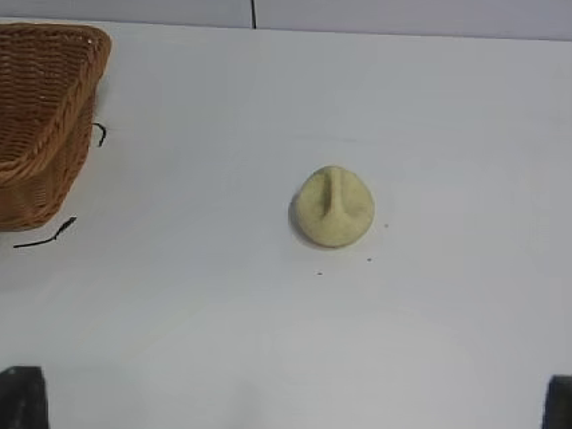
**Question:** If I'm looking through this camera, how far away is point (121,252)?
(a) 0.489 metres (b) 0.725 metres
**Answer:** (a) 0.489 metres

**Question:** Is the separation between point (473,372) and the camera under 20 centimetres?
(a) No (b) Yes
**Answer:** (a) No

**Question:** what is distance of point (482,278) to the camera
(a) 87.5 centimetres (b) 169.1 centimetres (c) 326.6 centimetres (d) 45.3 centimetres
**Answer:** (d) 45.3 centimetres

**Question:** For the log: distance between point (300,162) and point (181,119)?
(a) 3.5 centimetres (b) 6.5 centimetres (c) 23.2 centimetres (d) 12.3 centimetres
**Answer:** (d) 12.3 centimetres

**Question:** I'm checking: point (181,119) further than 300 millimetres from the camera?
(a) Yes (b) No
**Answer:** (a) Yes

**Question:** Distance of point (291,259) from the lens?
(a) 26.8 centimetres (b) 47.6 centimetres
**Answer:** (b) 47.6 centimetres

